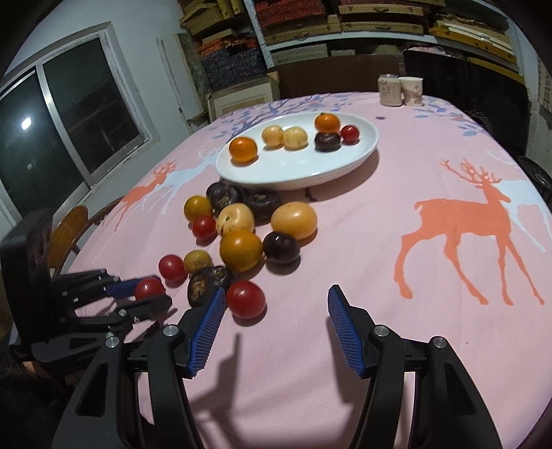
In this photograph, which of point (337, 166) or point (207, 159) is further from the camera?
point (207, 159)

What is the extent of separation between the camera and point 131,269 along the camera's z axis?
0.780 ft

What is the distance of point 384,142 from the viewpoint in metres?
0.301

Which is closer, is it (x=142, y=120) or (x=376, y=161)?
(x=376, y=161)

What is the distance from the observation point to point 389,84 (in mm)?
394

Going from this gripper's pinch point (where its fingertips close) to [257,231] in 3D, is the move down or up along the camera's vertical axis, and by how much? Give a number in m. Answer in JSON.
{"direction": "up", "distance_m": 0.041}

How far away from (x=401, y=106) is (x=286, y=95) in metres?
1.077

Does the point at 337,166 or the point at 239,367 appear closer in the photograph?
the point at 239,367

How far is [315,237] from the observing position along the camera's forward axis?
0.201m

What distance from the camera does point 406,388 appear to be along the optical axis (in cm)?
8.9

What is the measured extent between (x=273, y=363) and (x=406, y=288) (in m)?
0.114

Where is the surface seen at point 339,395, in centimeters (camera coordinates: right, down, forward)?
(3.9, 10.0, 10.1)

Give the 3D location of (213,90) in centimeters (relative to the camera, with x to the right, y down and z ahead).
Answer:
(-57.1, -128.2, 150.3)

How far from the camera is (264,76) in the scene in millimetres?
1203

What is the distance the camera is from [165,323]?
0.555 ft

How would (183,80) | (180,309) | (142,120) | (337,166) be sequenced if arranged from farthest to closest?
(183,80)
(142,120)
(337,166)
(180,309)

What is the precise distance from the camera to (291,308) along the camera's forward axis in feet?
0.516

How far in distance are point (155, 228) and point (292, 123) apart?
322mm

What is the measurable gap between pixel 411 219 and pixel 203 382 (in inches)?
9.24

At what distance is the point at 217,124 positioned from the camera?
0.649 metres

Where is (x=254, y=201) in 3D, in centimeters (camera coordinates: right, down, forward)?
(-2.5, -3.7, 22.7)

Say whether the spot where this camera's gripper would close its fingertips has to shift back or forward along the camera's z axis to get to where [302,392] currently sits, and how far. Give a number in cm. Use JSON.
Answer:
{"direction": "back", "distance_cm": 2.1}

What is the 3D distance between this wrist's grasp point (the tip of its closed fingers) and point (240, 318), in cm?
5.4

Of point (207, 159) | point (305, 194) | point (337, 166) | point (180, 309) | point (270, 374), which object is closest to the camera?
point (270, 374)

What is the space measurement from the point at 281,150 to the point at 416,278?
28.8 cm

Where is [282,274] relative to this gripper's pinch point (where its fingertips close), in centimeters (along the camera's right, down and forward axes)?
(0.3, -0.3, 5.3)

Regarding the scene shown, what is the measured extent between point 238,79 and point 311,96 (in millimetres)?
1153
